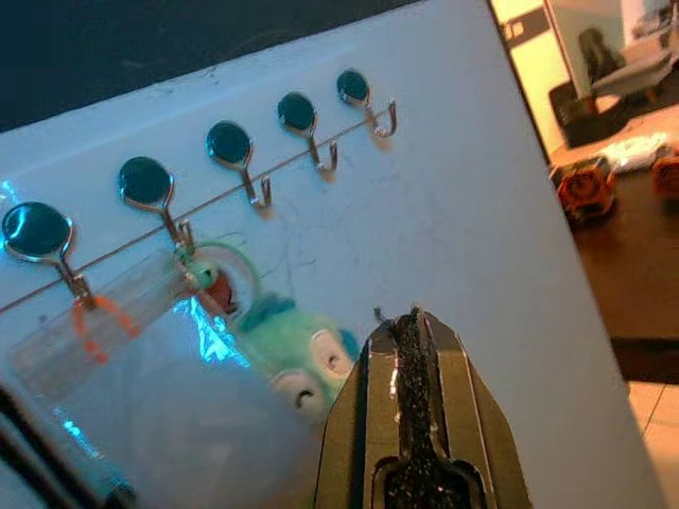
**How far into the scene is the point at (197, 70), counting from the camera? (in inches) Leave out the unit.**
8.3

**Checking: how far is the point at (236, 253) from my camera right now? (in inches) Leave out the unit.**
8.5

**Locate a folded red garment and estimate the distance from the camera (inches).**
folded red garment not found

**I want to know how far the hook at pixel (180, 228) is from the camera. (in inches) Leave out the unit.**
7.7

